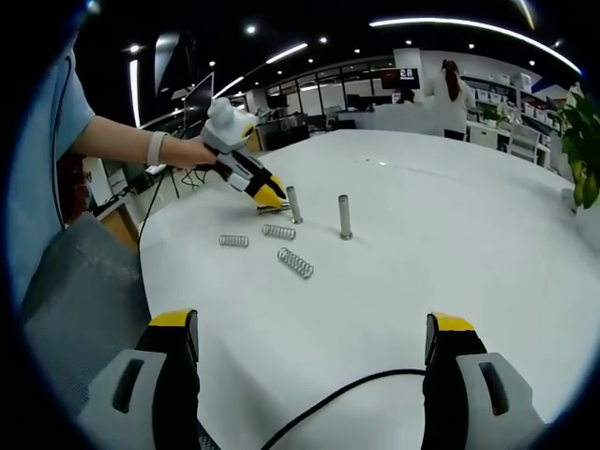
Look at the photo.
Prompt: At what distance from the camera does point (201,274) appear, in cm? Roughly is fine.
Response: 24 cm

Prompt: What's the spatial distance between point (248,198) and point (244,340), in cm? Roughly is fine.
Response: 33 cm

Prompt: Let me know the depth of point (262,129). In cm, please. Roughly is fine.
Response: 445 cm

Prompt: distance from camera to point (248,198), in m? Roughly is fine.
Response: 0.43 m

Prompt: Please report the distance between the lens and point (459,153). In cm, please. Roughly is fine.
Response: 52 cm

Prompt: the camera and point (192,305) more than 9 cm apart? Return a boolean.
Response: true

